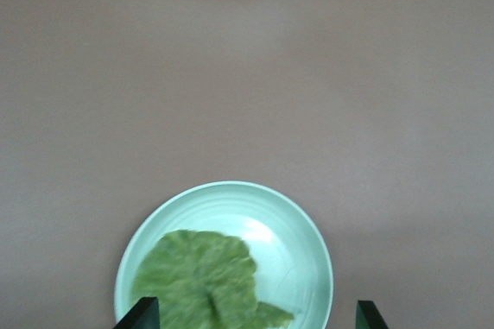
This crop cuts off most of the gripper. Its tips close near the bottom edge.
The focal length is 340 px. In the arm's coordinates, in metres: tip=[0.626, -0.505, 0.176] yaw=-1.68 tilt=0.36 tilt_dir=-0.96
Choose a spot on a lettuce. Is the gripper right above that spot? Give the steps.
Lettuce: pixel (204, 289)
Going straight down, the gripper lands at: (223, 280)
Error right in the image ≈ -0.018 m
Error up in the image ≈ -0.008 m
Image right, in the arm's axes = (cos(yaw), sin(yaw)) = (cos(-1.68), sin(-1.68)) = (-0.109, -0.994)
Image up, in the arm's axes = (-sin(yaw), cos(yaw)) = (0.994, -0.109)
Move = error right × image right + error up × image up = -0.018 × (-0.109, -0.994) + (-0.008) × (0.994, -0.109) = (-0.006, 0.019) m
New position = tip + move = (0.626, -0.505) + (-0.006, 0.019) = (0.620, -0.486) m
Distance to move = √((-0.006)² + 0.019²) = 0.01992 m
Lined up (within 0.02 m)? 0.01992 < 0.02, so yes
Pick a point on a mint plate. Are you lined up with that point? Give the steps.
Mint plate: pixel (301, 237)
Going straight down, the gripper lands at: (223, 280)
Error right in the image ≈ 0.076 m
Error up in the image ≈ 0.038 m
Image right, in the arm's axes = (cos(yaw), sin(yaw)) = (cos(-1.68), sin(-1.68)) = (-0.109, -0.994)
Image up, in the arm's axes = (-sin(yaw), cos(yaw)) = (0.994, -0.109)
Move = error right × image right + error up × image up = 0.076 × (-0.109, -0.994) + 0.038 × (0.994, -0.109) = (0.029, -0.080) m
New position = tip + move = (0.626, -0.505) + (0.029, -0.080) = (0.655, -0.585) m
Distance to move = √(0.029² + (-0.080)²) = 0.085 m
Lined up (within 0.02 m)? 0.085 ≥ 0.02, so no
